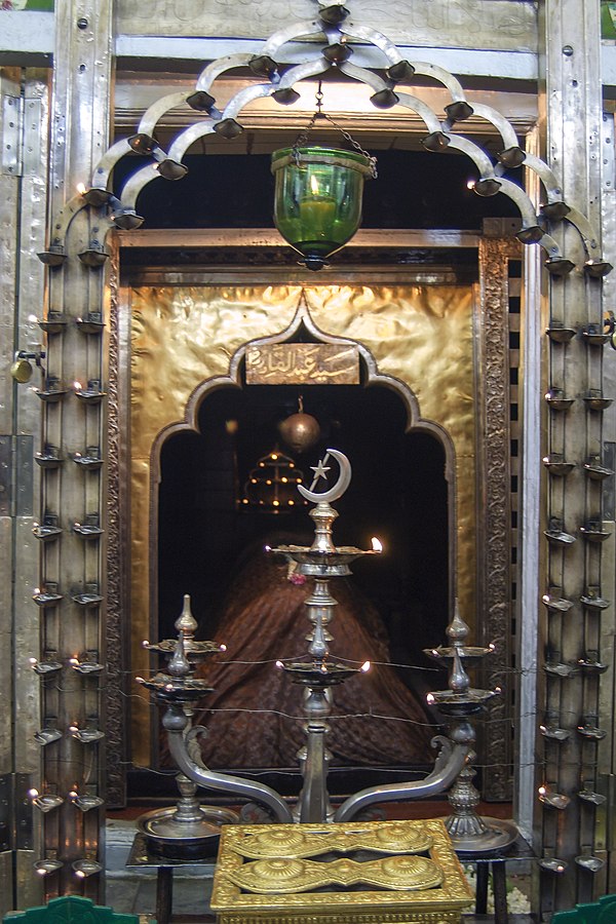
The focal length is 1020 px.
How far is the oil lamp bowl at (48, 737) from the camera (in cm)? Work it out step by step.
Edge pixels: (35, 740), (61, 732)
Real span ≈ 10.5 cm
Apparent span = √((61 − 35)² + (740 − 732)²) = 27 px
Distance = focal length × real span ÷ apparent span = 1020 × 10.5 ÷ 27 = 396.7 cm
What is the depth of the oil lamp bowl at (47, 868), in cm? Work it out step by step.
Edge pixels: (35, 871), (62, 863)
Real span ≈ 10.7 cm
Apparent span = √((62 − 35)² + (871 − 863)²) = 28 px
Distance = focal length × real span ÷ apparent span = 1020 × 10.7 ÷ 28 = 389.8 cm
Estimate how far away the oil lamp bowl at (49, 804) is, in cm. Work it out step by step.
Edge pixels: (32, 803), (63, 803)
Real span ≈ 11.8 cm
Apparent span = 63 − 32 = 31 px
Distance = focal length × real span ÷ apparent span = 1020 × 11.8 ÷ 31 = 388.3 cm
